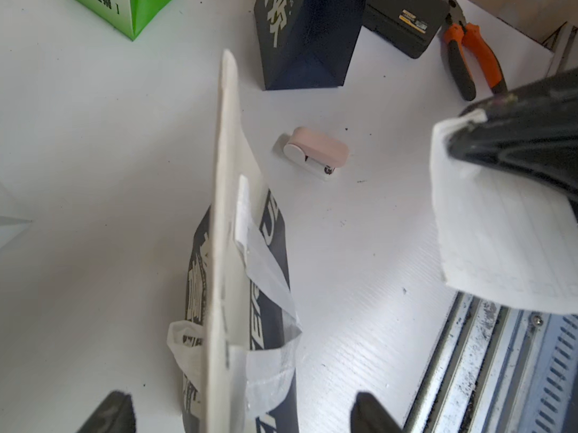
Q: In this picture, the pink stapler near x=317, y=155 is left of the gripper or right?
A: right
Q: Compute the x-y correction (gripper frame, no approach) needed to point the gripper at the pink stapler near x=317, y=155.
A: 3.1 inches right; 1.4 inches down
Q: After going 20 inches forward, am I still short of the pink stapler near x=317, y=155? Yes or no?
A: no
